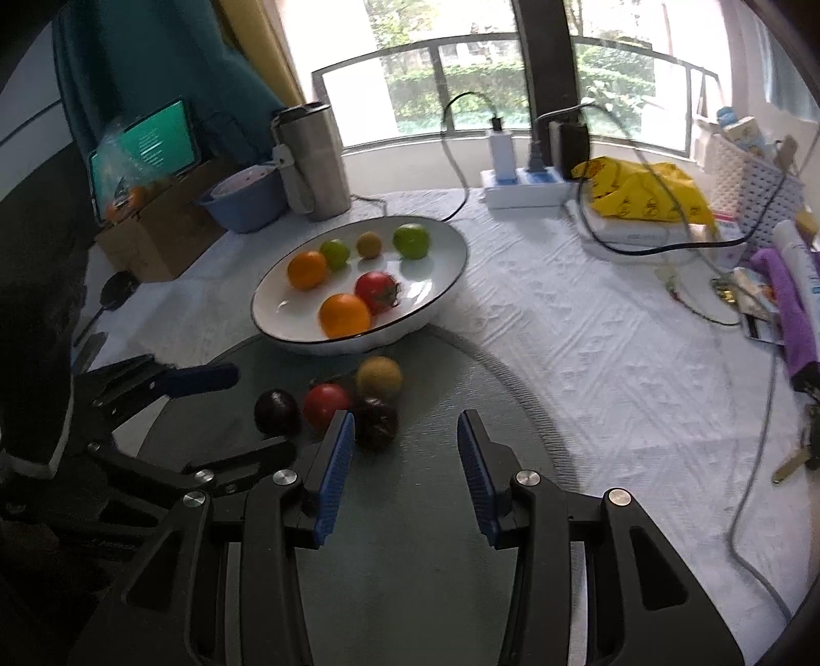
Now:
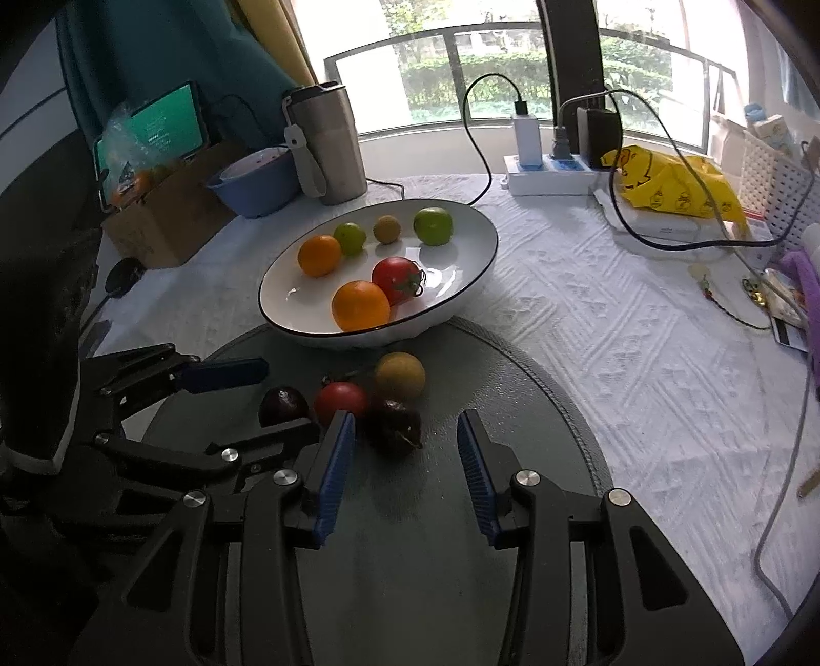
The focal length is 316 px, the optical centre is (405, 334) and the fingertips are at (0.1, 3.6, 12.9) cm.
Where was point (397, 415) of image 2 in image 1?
[377, 413]
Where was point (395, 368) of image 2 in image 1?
[375, 370]
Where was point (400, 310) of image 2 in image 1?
[379, 319]
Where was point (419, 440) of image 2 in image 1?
[397, 437]
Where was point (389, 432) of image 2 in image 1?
[371, 430]
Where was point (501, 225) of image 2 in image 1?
[475, 238]
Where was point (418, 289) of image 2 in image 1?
[395, 300]
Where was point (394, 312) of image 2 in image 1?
[374, 321]
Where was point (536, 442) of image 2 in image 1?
[502, 434]
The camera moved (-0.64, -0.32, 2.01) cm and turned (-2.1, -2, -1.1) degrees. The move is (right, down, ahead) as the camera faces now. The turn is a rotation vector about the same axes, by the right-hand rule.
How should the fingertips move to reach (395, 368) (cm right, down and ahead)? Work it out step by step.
Match in image 1: (375, 370)
Lens distortion: too large to triangulate
Depth by eye: about 14.9 cm
Right of the camera = (x - centre x) * depth / focal length = (395 - 405) * 14.9 / 316 = -0.5 cm
Down from the camera = (y - centre y) * depth / focal length = (368 - 334) * 14.9 / 316 = 1.6 cm
Offset = (right, down, depth) - fingertips = (-0.5, 1.6, 14.9) - (0.1, 3.6, 12.9) = (-0.6, -2.0, 2.0) cm
Is that point where the fingertips would close? no
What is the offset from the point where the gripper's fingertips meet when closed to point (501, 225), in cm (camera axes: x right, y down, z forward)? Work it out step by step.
Match in image 1: (475, 238)
Lens distortion: too large to triangulate
Depth by eye: about 26.5 cm
Right of the camera: about 8.7 cm
Down from the camera: about -9.9 cm
Offset = (right, down, depth) - fingertips = (8.7, -9.9, 26.5) - (0.1, 3.6, 12.9) = (8.6, -13.5, 13.6) cm
Is that point where the fingertips would close? no
